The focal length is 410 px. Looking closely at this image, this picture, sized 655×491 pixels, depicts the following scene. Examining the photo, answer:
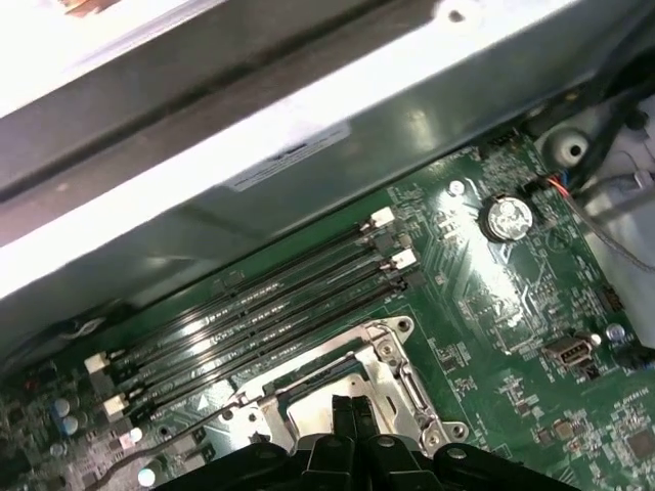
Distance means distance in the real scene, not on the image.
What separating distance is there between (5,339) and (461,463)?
153 mm

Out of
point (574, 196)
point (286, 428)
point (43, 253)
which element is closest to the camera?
point (43, 253)

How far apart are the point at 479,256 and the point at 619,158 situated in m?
0.098

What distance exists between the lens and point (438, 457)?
0.104 meters

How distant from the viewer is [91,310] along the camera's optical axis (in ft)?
0.562

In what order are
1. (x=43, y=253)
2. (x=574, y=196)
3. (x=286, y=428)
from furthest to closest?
(x=574, y=196), (x=286, y=428), (x=43, y=253)

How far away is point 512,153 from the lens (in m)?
0.194

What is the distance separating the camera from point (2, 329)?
12.8 centimetres

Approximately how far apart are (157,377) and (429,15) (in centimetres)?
19.4

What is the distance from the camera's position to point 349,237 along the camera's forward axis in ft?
0.621

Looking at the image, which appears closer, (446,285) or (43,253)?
(43,253)

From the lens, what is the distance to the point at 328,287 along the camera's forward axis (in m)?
0.192

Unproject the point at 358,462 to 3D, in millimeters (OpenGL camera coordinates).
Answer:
(8, -55, -104)

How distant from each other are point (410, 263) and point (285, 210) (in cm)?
6.1

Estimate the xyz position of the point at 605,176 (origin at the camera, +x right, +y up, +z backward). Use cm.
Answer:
(14.5, 3.8, -20.9)

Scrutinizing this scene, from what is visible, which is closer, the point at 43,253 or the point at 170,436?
the point at 43,253

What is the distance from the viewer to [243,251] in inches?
7.49

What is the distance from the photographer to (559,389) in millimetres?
189

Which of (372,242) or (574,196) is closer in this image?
(372,242)

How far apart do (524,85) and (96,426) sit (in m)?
0.238

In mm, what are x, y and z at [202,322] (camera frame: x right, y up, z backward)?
(-60, -35, -194)

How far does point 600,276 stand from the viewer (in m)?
0.191

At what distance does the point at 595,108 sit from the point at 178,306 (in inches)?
9.33
